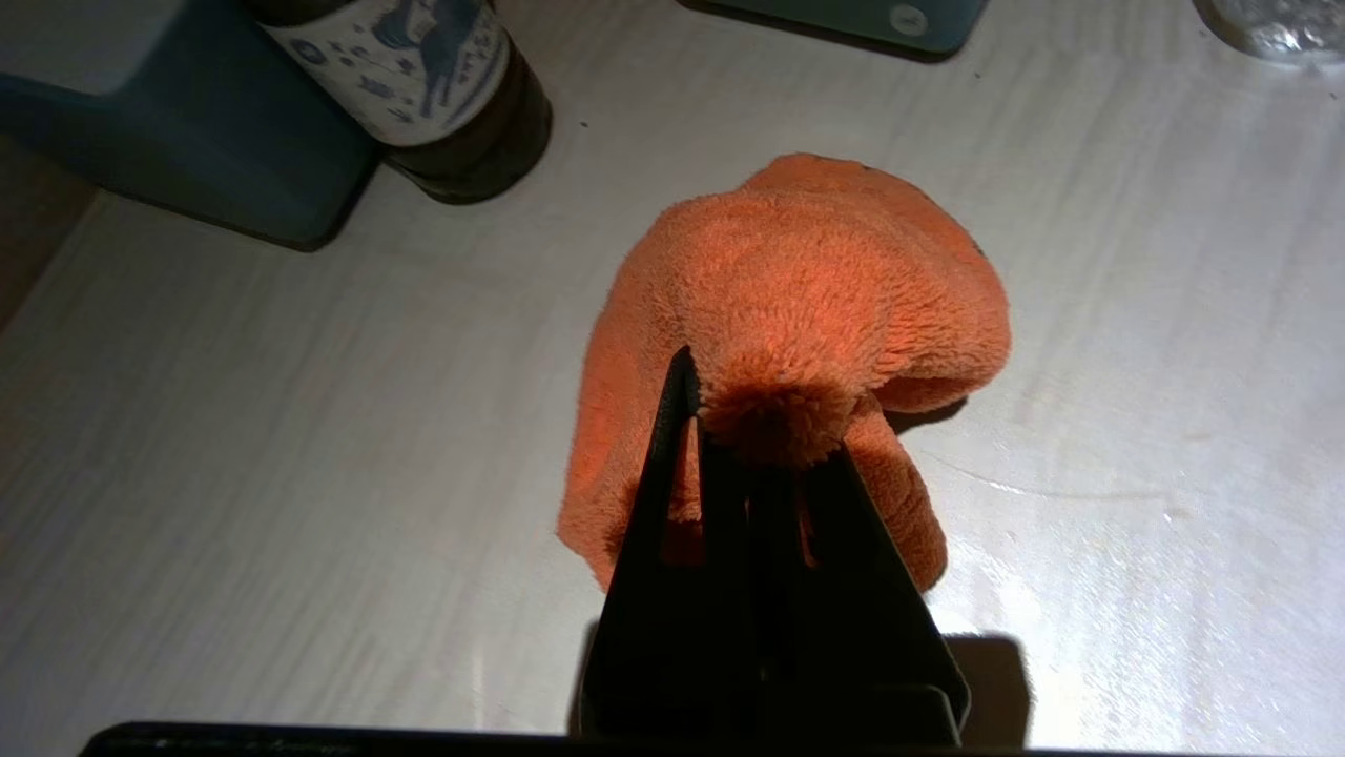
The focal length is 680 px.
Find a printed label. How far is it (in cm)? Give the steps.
Pixel: (404, 56)
Opposite edges: (308, 73), (503, 73)
Span in pixels = 503 - 308 = 195 px
True span: about 5.9 cm
Depth = focal length * true span / span in pixels = 680 * 5.9 / 195 = 20.6 cm
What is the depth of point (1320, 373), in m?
0.174
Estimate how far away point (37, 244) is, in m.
0.316
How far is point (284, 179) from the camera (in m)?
0.250
